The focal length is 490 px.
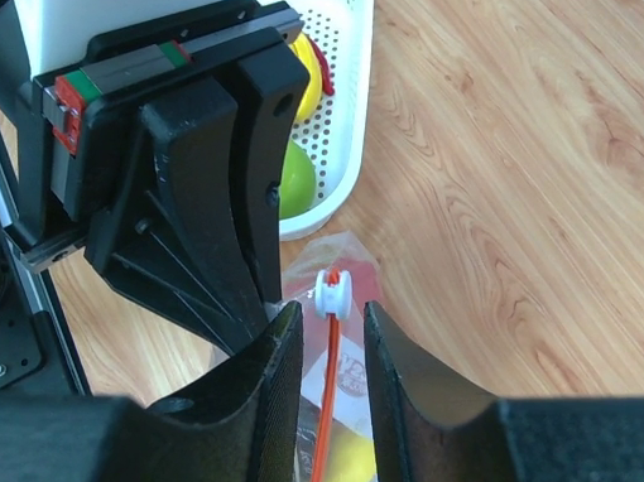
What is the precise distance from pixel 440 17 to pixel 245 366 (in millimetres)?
556

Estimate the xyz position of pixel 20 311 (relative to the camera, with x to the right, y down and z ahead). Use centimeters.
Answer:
(-27.6, 6.4, 45.2)

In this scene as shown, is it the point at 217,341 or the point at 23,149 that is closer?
the point at 23,149

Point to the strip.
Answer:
(326, 428)

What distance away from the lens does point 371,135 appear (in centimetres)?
50.2

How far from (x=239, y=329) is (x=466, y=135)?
0.393 meters

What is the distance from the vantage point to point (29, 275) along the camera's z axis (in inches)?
18.62

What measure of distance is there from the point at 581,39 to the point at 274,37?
52.3cm

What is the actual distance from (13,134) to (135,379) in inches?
12.26

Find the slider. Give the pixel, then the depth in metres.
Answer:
[336, 293], 0.146 metres

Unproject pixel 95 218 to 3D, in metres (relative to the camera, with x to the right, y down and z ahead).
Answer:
(-0.068, -0.007, 0.149)

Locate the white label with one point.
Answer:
(351, 379)

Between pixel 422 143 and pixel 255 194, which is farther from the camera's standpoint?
pixel 422 143

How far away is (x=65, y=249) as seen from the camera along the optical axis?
0.541 ft

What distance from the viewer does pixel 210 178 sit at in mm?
124

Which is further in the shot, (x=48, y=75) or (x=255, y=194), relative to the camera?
(x=255, y=194)

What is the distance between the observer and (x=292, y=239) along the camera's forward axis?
45.2cm

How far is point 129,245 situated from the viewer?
16.4cm

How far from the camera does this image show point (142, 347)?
441 millimetres

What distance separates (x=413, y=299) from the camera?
437 mm
